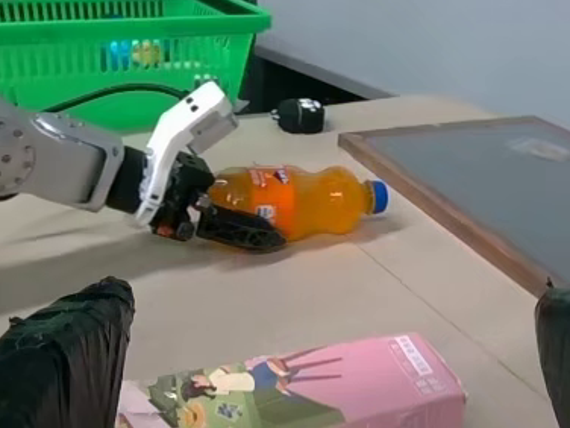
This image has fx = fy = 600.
<question>what is distance between the surface at 323,421 and the surface at 128,6
1: 74 cm 2: 159 cm 3: 35 cm 4: 16 cm</question>
<answer>1</answer>
<question>How much distance separates the camera from the surface at 561,369?
1: 14 cm 2: 9 cm 3: 21 cm</question>
<answer>2</answer>
<question>Estimate depth: the surface at 434,357.
1: 28 cm 2: 18 cm 3: 11 cm</question>
<answer>1</answer>
<question>What's the distance between the surface at 349,336 and the surface at 434,357?
1: 10 cm 2: 26 cm 3: 43 cm 4: 16 cm</question>
<answer>1</answer>
